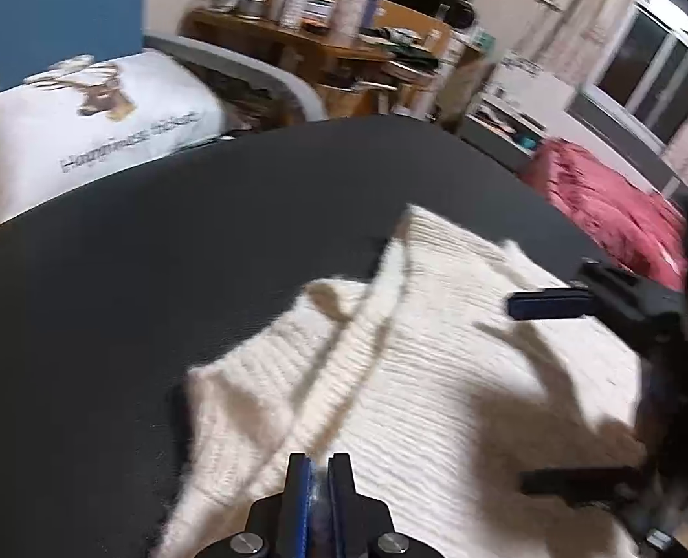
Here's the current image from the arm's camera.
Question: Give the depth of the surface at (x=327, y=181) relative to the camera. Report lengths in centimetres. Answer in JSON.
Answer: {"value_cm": 39.7}

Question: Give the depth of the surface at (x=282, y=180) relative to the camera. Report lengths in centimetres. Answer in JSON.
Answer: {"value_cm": 36.9}

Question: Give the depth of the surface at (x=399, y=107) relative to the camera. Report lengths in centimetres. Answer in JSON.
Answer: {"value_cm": 180.0}

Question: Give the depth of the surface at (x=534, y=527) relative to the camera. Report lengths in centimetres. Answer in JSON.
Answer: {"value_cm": 14.5}

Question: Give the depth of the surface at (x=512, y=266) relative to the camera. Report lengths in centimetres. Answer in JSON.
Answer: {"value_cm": 31.2}

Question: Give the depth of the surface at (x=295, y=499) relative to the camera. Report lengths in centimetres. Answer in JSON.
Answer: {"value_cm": 8.9}

